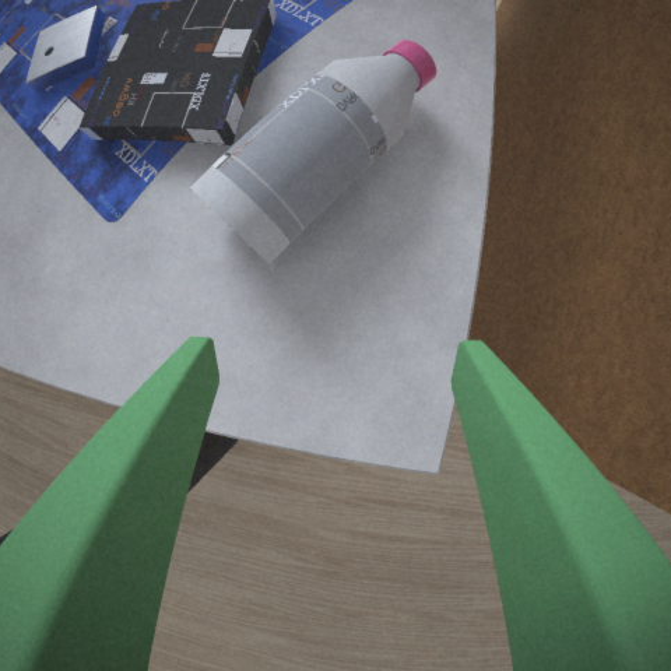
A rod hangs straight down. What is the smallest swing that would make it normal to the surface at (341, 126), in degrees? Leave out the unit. 26
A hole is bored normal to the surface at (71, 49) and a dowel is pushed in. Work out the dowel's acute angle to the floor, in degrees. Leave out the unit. 90
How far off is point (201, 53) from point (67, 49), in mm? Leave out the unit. 129
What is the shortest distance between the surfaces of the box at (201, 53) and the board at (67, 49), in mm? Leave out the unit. 30
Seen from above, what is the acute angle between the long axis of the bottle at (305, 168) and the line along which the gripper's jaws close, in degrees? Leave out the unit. 47
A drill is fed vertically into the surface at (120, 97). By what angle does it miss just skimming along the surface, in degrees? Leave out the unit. 90
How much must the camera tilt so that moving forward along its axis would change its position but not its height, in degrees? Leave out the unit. 89
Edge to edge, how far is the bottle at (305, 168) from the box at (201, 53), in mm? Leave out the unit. 20
